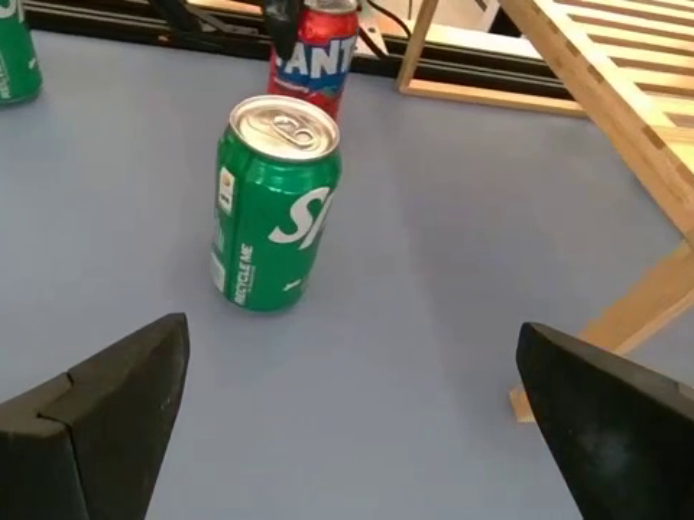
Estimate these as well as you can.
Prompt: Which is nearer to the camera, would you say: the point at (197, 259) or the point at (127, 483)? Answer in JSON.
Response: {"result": "point at (127, 483)"}

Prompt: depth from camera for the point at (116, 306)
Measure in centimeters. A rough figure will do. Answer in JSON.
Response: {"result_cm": 28}

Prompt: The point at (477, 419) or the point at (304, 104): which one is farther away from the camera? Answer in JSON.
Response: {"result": "point at (477, 419)"}

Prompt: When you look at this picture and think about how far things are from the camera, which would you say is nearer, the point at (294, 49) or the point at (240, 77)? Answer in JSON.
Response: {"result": "point at (294, 49)"}

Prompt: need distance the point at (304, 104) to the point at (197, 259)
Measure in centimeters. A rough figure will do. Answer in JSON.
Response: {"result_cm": 14}

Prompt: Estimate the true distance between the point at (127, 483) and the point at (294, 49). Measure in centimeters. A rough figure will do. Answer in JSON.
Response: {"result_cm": 34}

